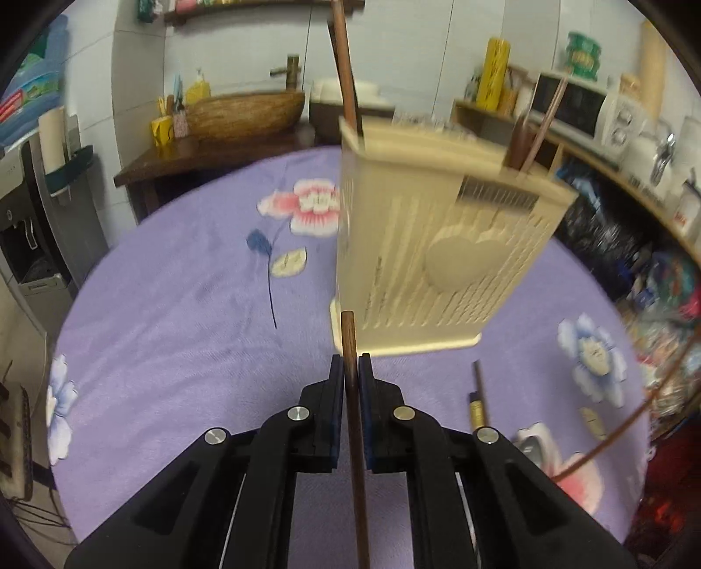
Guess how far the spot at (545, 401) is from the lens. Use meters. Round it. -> 0.18 m.
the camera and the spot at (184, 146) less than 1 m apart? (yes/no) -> Yes.
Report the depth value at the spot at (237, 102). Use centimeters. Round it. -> 50 cm.
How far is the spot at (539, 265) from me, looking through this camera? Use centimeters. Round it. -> 33 cm.
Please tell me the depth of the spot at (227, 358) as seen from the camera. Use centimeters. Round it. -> 19 cm.
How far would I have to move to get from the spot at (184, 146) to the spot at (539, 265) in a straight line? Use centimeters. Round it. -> 95 cm.
